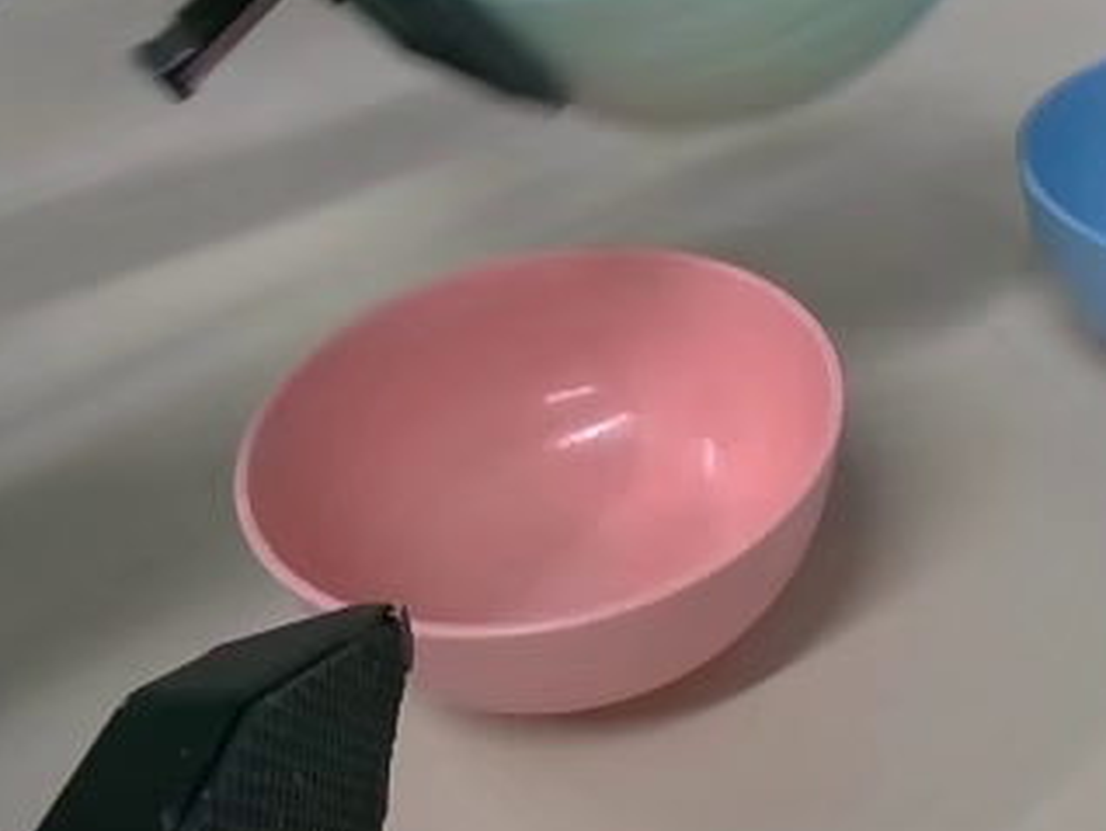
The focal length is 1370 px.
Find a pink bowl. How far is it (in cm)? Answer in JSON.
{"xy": [561, 457], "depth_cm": 35.3}
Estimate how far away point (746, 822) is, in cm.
27.8
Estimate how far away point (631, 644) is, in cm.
26.0
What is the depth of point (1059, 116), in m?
0.370
